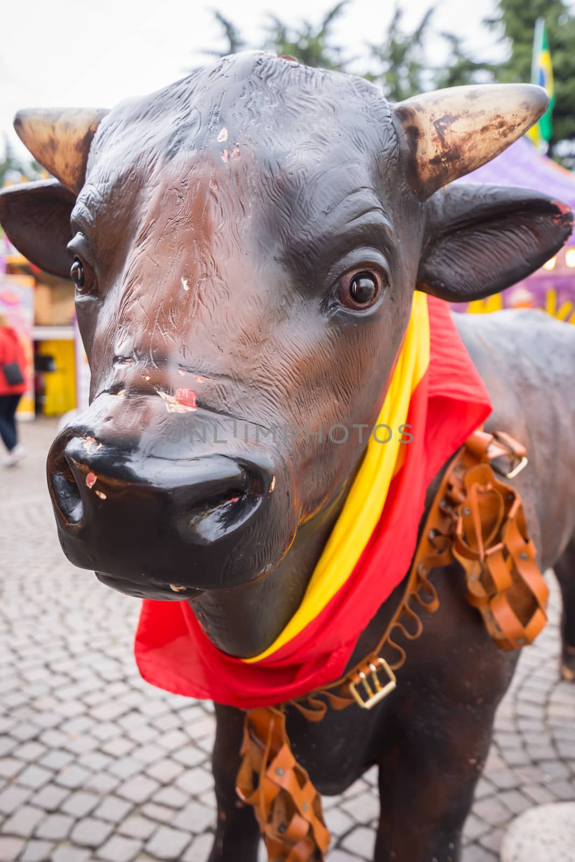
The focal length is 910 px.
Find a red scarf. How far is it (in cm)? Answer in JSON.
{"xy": [369, 579], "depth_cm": 91.5}
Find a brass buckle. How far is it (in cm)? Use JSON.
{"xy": [374, 683], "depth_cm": 97.5}
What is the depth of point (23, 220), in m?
1.063
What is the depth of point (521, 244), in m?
0.960
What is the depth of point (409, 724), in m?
1.018
